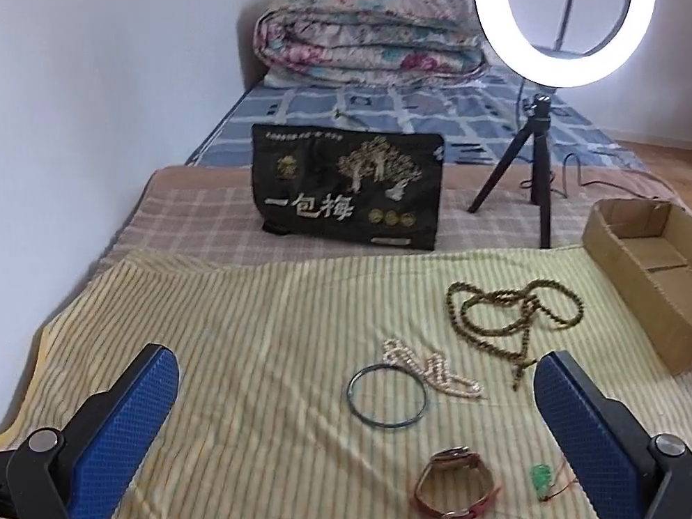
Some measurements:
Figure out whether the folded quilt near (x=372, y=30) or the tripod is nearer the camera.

tripod

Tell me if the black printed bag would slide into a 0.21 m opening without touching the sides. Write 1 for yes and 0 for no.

1

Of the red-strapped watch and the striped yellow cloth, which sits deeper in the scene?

striped yellow cloth

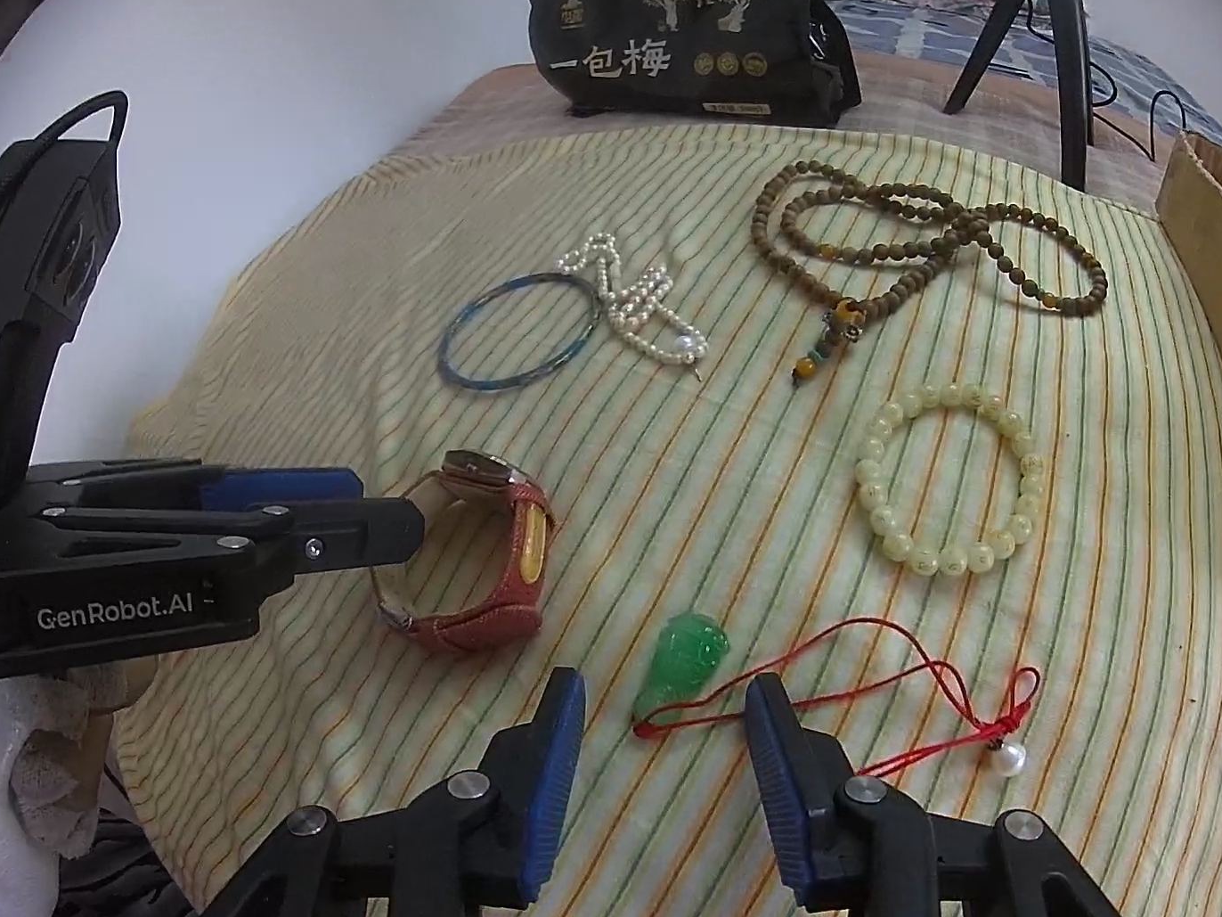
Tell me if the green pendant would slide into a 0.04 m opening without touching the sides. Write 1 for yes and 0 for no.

1

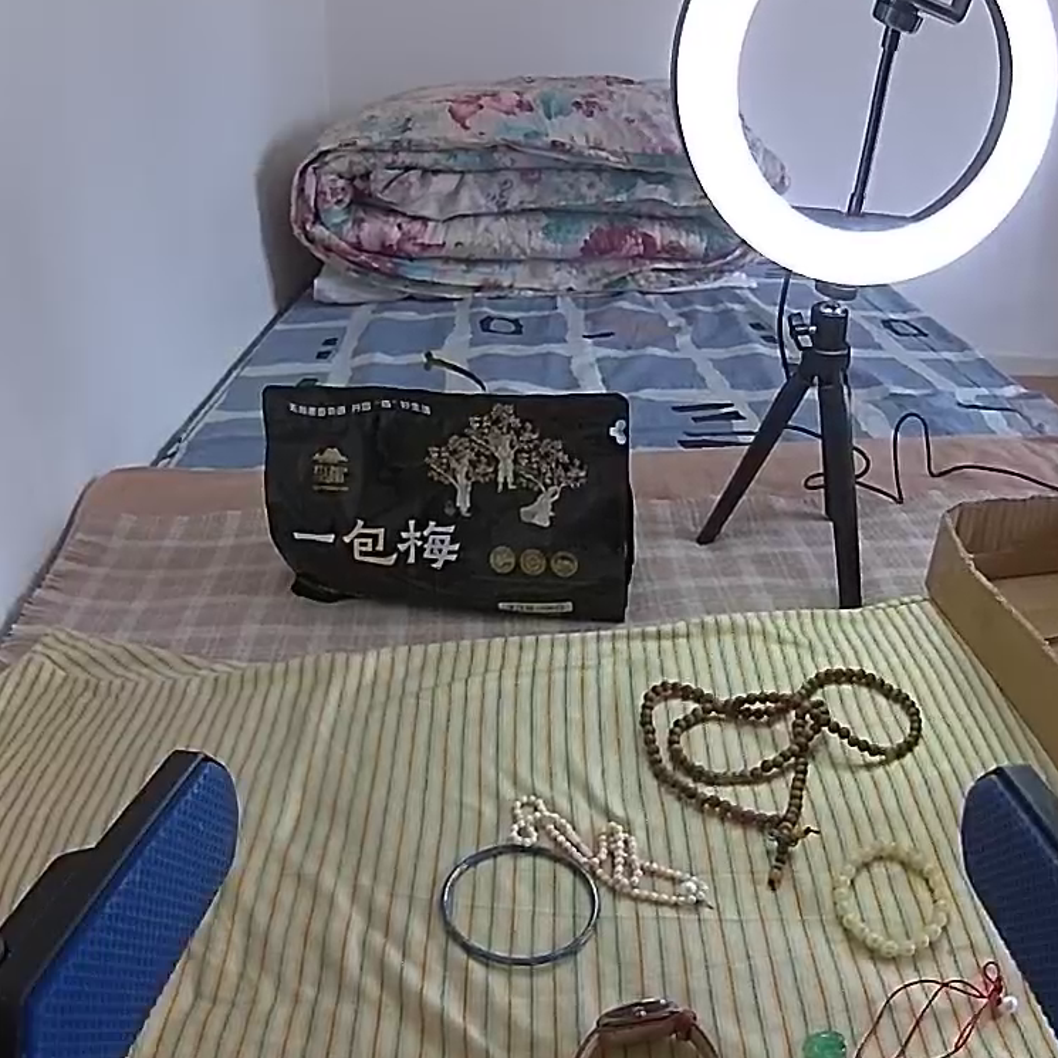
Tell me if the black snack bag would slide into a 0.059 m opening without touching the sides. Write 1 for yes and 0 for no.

0

